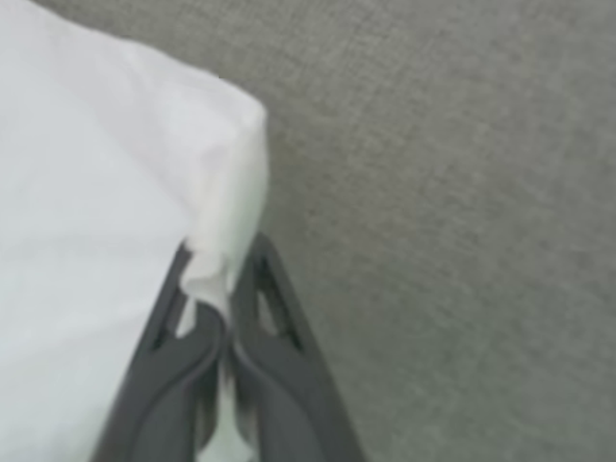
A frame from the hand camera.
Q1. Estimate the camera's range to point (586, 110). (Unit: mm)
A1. 156 millimetres.

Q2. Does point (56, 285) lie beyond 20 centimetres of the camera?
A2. No.

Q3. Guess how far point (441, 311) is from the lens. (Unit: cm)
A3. 14.5 centimetres.

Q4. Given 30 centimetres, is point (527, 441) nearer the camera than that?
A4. Yes.

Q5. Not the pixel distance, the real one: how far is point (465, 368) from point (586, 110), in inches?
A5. 2.5 inches.

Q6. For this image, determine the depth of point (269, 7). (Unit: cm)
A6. 16.0 centimetres.

